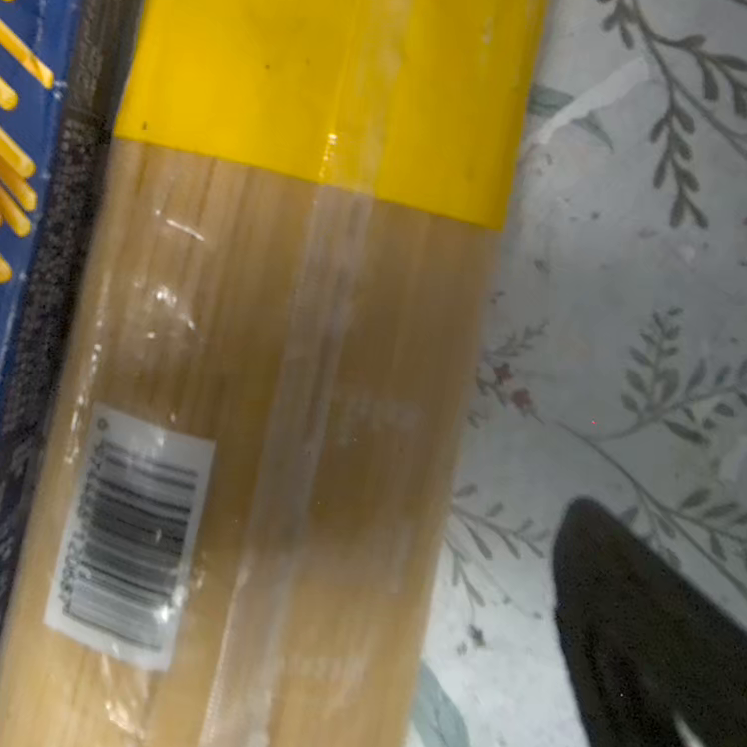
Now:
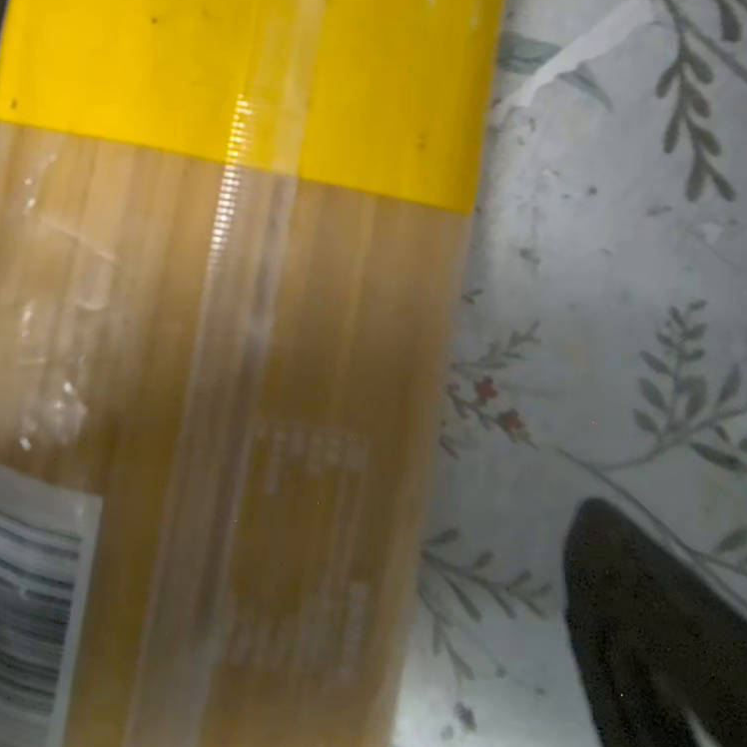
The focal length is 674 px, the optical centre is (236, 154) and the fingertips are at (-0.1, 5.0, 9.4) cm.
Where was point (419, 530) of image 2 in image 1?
[450, 483]
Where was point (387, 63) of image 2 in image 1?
[446, 109]
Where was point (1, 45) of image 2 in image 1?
[130, 76]
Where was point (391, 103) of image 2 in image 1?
[448, 141]
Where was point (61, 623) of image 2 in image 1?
[178, 539]
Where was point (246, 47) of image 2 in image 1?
[336, 91]
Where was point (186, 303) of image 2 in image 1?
[281, 292]
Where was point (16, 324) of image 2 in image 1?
[144, 303]
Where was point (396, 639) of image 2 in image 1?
[429, 568]
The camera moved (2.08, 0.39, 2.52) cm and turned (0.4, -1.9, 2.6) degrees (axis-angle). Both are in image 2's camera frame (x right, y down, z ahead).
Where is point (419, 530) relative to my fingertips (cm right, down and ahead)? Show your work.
Match in image 1: (450, 483)
Lens distortion: small
With the camera's turn undone = (450, 483) rotated by (-0.4, 1.9, -2.6) degrees = (491, 482)
Parallax in x = 491 - 419 = 72 px
Pixels from centre = 491 - 236 = 255 px
Depth = (focal length * move right - pixels from centre * move ahead) / parallax = (674 * 2.08 - 255 * 2.52) / 72 = (1401.92 - 642.6) / 72 = 759.32 / 72 = 10.5 cm
Right of the camera ≈ 2.9 cm
Down from the camera ≈ 5.5 cm
Offset = (right, down, depth) - fingertips = (2.9, 5.5, 10.5) - (-0.1, 5.0, 9.4) = (3.0, 0.5, 1.1) cm
Between the fingers? maybe
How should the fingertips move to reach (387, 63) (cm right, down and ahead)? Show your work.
Match in image 1: (446, 109)
Lens distortion: small
With the camera's turn undone = (446, 109) rotated by (-0.4, 1.9, -2.6) degrees = (468, 103)
Parallax in x = 468 - 387 = 81 px
Pixels from centre = 468 - 236 = 232 px
Depth = (focal length * move right - pixels from centre * move ahead) / parallax = (674 * 2.08 - 232 * 2.52) / 81 = (1401.92 - 584.64) / 81 = 817.28 / 81 = 10.1 cm
Right of the camera = (x - centre x) * depth / focal length = (387 - 236) * 10.1 / 674 = 2.3 cm
Down from the camera = (y - centre y) * depth / focal length = (63 - 154) * 10.1 / 674 = -1.4 cm
Offset = (right, down, depth) - fingertips = (2.3, -1.4, 10.1) - (-0.1, 5.0, 9.4) = (2.4, -6.4, 0.7) cm
Between the fingers? no
